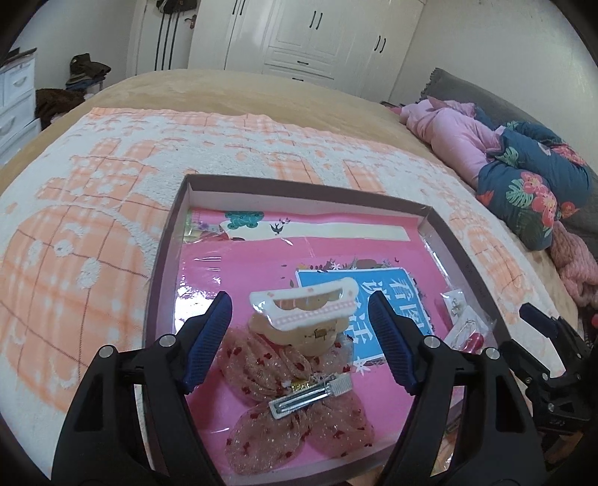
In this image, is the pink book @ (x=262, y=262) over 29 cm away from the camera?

No.

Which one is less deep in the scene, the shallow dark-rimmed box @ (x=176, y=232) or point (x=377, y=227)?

The shallow dark-rimmed box @ (x=176, y=232).

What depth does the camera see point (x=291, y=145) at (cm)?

35.4 cm.

